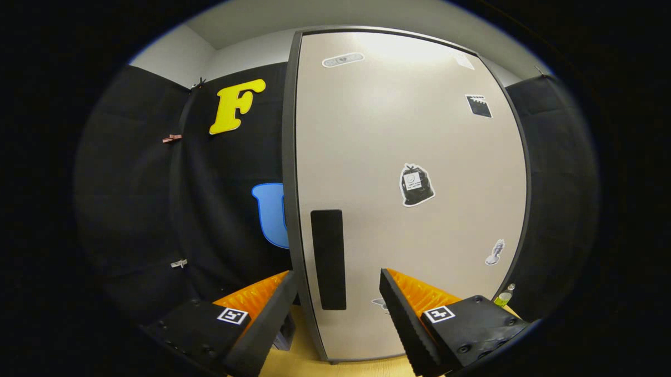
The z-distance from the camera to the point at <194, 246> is 57.6 centimeters.
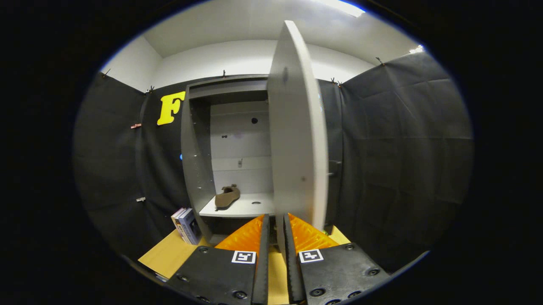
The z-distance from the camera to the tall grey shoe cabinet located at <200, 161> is 55.0 centimeters.
